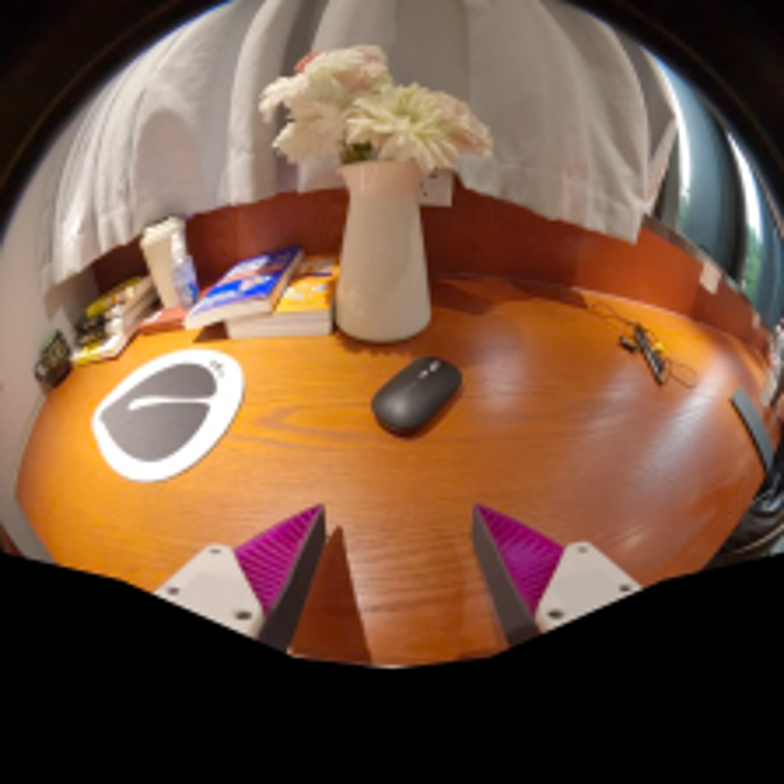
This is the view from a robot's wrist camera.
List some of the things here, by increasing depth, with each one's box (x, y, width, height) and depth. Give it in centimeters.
1. white and gray mouse pad: [91, 350, 154, 133]; 27.6 cm
2. black computer mouse: [371, 357, 91, 77]; 27.9 cm
3. white paper cup: [140, 217, 46, 91]; 33.8 cm
4. white vase: [336, 161, 94, 182]; 34.1 cm
5. small plastic bottle: [172, 234, 28, 74]; 37.4 cm
6. book: [224, 256, 116, 84]; 37.7 cm
7. book: [186, 245, 118, 84]; 38.5 cm
8. book: [140, 308, 49, 28]; 40.5 cm

